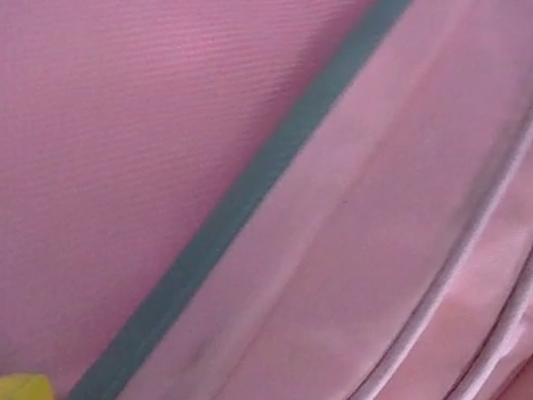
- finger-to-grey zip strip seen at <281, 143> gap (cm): 8.4
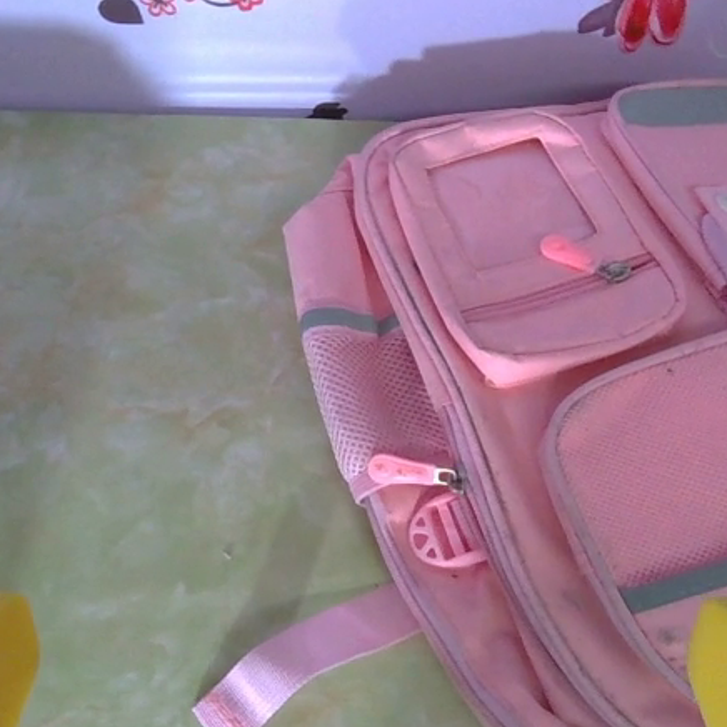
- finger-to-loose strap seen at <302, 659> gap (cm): 20.1
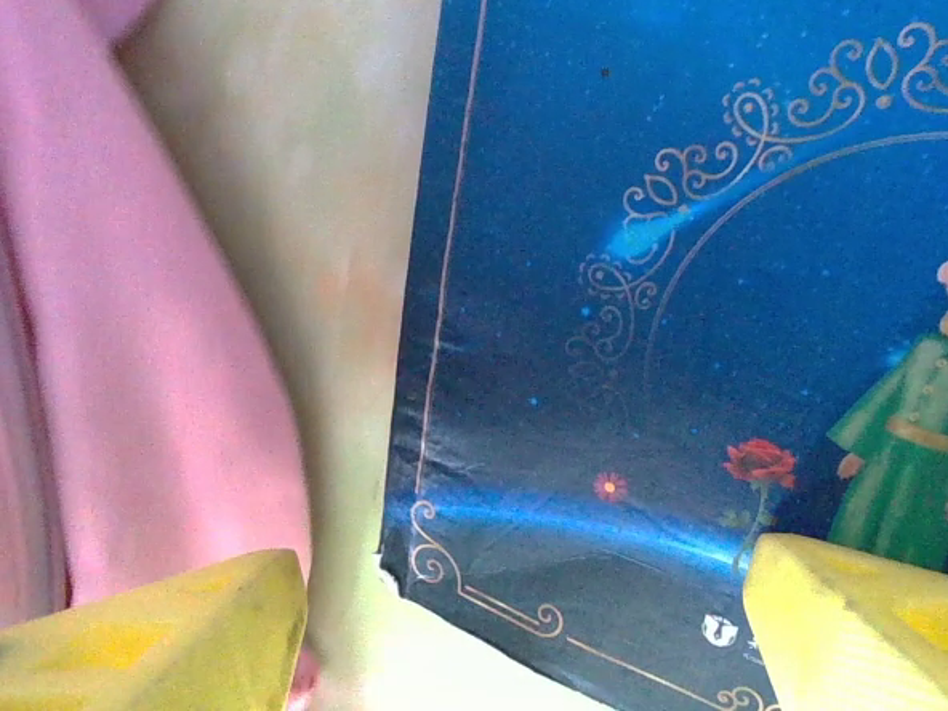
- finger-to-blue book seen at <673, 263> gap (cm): 5.1
